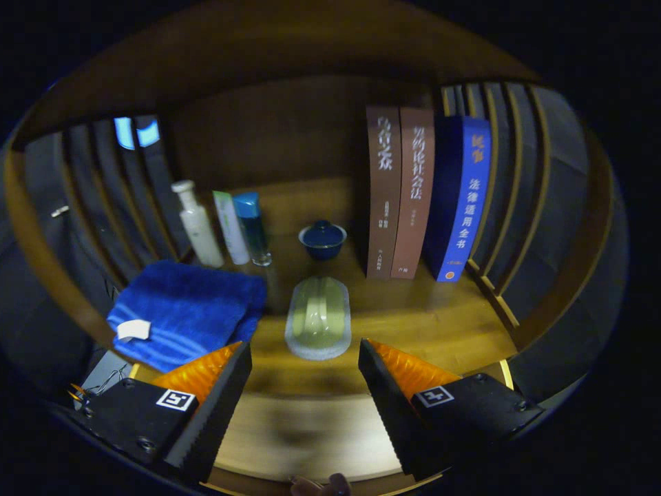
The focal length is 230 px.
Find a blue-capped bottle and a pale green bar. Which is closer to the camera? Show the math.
Blue-capped bottle: pixel (253, 228), depth ≈ 33.3 cm
Pale green bar: pixel (319, 318), depth ≈ 21.5 cm
Compare the depths: 21.5 < 33.3
Answer: pale green bar
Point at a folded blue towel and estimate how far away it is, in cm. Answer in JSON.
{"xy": [186, 311], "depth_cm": 22.3}
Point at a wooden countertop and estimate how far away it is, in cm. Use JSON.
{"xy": [410, 323], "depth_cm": 24.5}
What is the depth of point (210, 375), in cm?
9.2
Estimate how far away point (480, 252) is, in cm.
27.4
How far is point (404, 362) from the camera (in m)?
0.101
